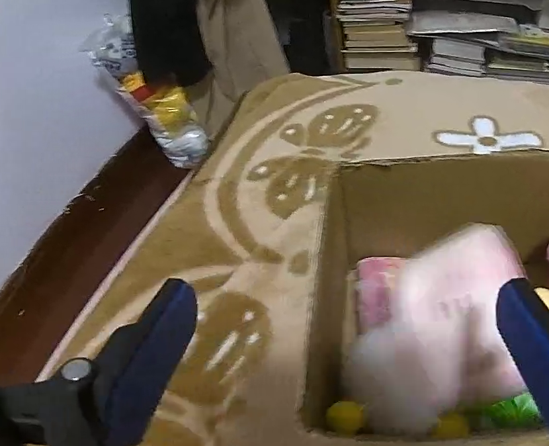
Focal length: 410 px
[request] Can you see an open cardboard box?
[reply] yes
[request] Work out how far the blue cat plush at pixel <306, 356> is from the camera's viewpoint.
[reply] no blue cat plush in view
